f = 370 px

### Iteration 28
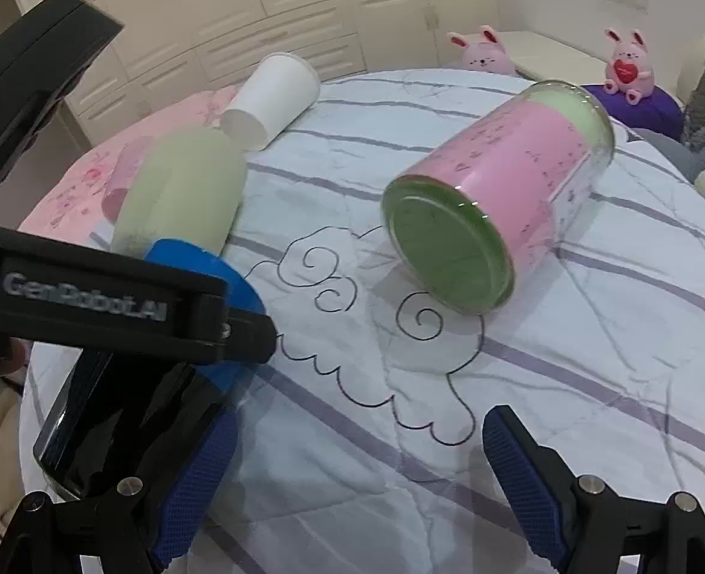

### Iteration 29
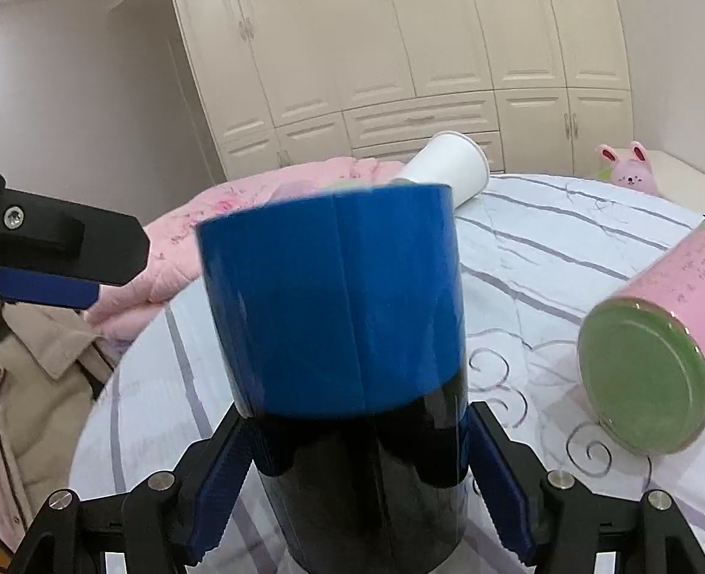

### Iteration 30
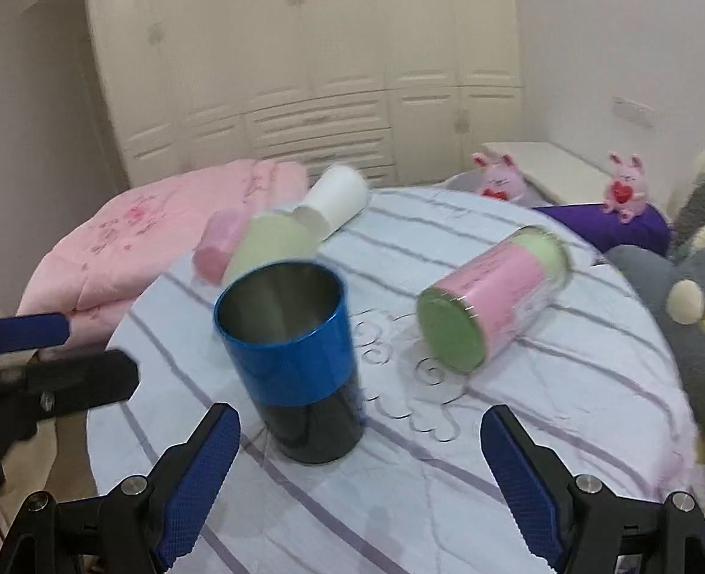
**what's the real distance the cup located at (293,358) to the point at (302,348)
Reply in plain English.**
I'd say 0.6 cm.

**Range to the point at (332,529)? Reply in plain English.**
It's 16.8 cm away.

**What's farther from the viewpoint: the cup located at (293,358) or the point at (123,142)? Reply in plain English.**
I'd go with the point at (123,142).

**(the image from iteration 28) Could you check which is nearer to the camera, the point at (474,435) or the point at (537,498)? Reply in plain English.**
The closer one is the point at (537,498).

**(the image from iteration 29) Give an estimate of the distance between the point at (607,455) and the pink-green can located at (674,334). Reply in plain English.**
5.8 cm

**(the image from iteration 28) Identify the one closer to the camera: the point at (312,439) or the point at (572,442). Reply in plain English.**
The point at (572,442), it seems.

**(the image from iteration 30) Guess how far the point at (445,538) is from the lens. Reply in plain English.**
About 15.4 cm from the camera.

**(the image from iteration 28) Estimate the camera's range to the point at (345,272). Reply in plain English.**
18.8 cm from the camera.

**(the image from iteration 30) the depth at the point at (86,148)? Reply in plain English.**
Maybe 261.6 cm.

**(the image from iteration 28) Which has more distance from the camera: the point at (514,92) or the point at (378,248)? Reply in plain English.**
The point at (514,92) is the more distant one.

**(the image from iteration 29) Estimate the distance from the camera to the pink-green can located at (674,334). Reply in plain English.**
I'd say 8.0 cm.

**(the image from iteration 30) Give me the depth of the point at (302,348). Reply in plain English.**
That's 15.0 cm.

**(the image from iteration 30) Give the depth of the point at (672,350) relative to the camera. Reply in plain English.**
Depth: 51.8 cm.

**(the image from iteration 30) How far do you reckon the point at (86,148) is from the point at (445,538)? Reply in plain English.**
378.7 cm or so.

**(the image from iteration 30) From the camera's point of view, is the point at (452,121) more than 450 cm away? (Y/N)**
N

